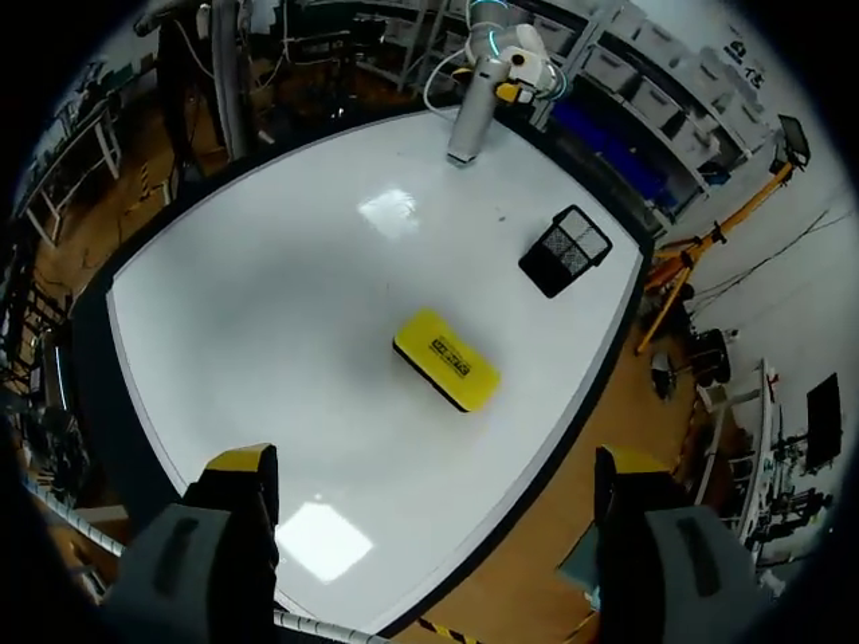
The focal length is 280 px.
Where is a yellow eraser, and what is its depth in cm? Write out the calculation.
Location: (427, 342)
Edge pixels: (407, 322), (488, 401)
Span in pixels = √((488 - 407)² + (401 - 322)²) = 113 px
Actual span ≈ 11.2 cm
Distance from the camera = focal length · actual span / span in pixels = 280 · 11.2 / 113 = 27.8 cm
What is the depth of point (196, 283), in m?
0.251
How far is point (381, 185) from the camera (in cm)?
37.5
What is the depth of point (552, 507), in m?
1.014
